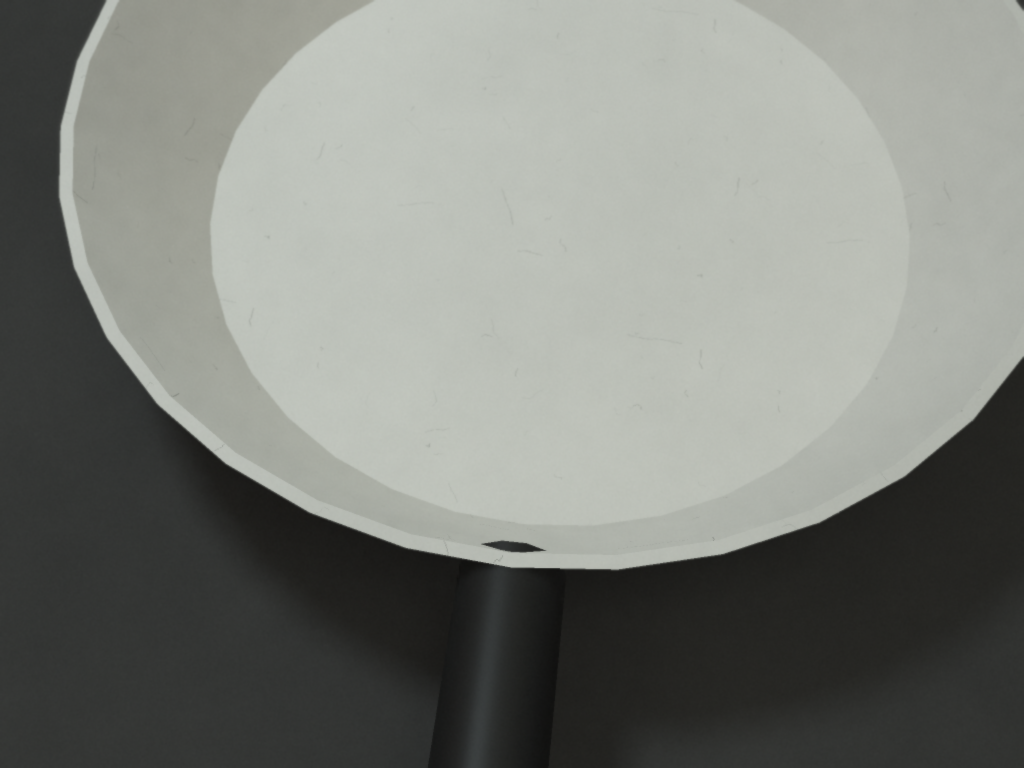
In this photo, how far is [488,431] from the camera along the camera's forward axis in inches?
12.32

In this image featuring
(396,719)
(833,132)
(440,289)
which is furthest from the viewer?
(833,132)

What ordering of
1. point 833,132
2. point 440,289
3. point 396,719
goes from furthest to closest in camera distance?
point 833,132 > point 440,289 > point 396,719

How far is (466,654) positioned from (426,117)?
174mm

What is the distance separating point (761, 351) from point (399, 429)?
92 mm

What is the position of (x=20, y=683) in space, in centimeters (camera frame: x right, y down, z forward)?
(-10.9, 6.6, 28.6)

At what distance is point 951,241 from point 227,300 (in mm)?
184

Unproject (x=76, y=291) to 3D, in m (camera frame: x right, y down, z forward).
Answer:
(-0.114, -0.024, 0.338)

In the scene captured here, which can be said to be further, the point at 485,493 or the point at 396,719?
the point at 485,493

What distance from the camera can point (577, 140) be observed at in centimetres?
35.8

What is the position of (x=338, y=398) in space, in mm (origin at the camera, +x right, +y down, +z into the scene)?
(-43, 4, 317)

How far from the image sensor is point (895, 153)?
353 mm

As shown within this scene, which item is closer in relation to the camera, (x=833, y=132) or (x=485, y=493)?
(x=485, y=493)

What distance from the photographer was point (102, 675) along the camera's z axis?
0.287 m

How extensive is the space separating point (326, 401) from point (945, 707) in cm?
15.9

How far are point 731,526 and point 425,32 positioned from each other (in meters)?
0.187

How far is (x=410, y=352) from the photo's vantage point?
1.063 feet

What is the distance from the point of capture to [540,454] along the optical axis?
0.310 meters

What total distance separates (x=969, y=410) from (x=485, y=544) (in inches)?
4.12

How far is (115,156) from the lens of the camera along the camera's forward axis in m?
0.317

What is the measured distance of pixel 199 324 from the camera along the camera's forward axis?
315 mm

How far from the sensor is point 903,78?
352mm
